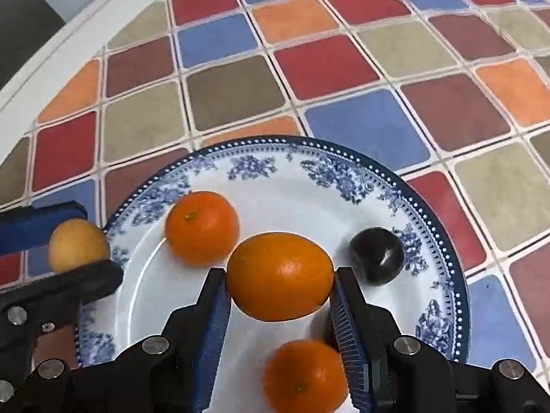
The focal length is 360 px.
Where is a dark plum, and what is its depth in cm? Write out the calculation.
Location: (376, 254)
Endpoints: (368, 228), (389, 282)
Size in the image = √((389 - 368)² + (282 - 228)²) = 58 px
Physical size ≈ 2.9 cm
Depth = focal length × physical size / size in the image = 360 × 2.9 / 58 = 18.0 cm
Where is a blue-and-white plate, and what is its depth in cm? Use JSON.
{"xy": [303, 165], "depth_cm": 21.8}
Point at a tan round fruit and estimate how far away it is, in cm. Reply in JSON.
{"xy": [76, 245], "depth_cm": 12.5}
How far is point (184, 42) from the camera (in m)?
0.314
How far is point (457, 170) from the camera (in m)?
0.216
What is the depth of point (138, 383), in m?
0.064
